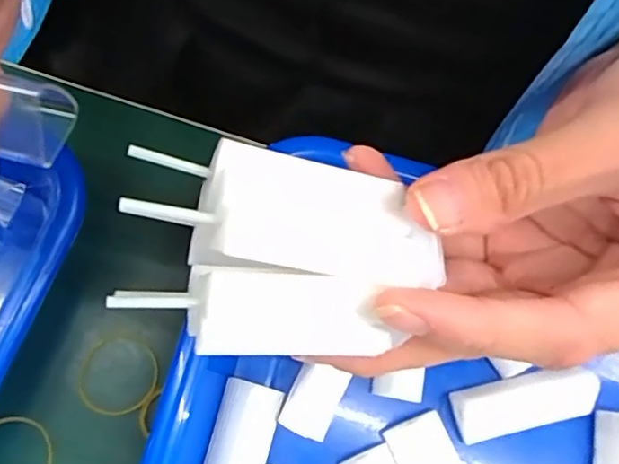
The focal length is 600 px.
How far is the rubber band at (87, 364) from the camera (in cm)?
22.8
